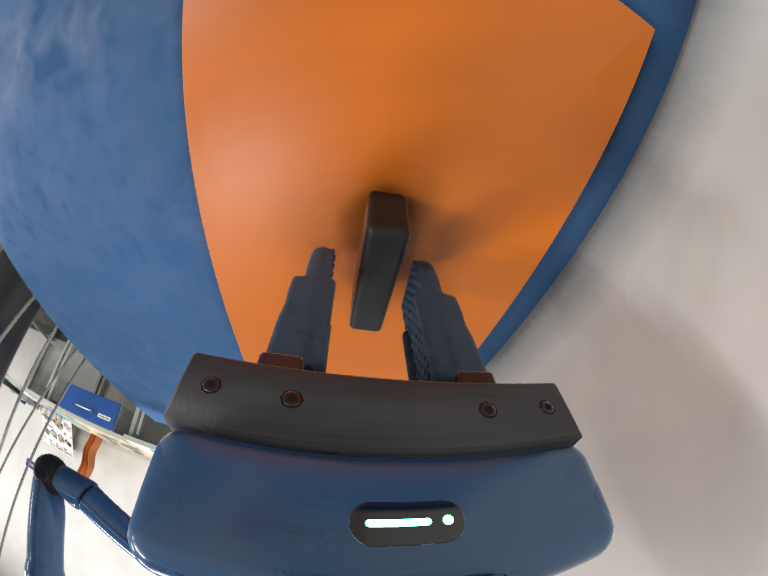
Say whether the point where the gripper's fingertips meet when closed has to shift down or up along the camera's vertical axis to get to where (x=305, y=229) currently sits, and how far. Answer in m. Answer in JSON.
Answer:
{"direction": "up", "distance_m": 0.026}

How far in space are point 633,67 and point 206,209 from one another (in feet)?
0.740

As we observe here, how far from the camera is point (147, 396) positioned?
424mm

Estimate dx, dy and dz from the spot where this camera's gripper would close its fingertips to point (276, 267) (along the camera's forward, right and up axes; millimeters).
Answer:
(22, -57, 8)

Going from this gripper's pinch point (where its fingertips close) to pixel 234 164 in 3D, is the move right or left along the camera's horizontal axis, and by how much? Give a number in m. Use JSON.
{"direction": "left", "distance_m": 0.064}

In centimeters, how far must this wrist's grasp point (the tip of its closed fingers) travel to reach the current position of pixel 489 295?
8.7

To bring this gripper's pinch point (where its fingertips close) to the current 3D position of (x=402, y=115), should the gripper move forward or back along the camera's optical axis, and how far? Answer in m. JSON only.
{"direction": "back", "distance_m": 0.041}

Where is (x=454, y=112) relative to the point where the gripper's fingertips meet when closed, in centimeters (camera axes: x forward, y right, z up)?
(-4.2, 3.6, 6.8)

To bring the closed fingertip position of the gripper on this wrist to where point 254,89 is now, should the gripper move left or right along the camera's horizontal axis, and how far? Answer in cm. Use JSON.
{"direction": "left", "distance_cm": 4.6}

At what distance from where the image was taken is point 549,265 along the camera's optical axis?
0.194 metres

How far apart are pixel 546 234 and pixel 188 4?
20.9 centimetres

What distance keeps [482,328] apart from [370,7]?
210 mm

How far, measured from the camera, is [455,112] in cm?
11.1

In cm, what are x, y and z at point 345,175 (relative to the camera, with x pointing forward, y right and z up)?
(13.4, -1.8, 5.1)

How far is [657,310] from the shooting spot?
0.114 metres

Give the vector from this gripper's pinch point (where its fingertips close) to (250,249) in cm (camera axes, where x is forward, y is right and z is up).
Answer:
(1.2, -7.0, 1.7)

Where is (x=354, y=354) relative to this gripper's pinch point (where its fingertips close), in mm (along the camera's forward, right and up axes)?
(94, -17, -59)

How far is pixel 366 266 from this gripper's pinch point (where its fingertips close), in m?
0.022

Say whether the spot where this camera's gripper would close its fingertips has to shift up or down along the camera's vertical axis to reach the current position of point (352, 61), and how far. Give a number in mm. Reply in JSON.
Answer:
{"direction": "up", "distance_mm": 82}

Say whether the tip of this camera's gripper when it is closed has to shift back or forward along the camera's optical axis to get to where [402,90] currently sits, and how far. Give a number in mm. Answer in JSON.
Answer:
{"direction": "back", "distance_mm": 49}
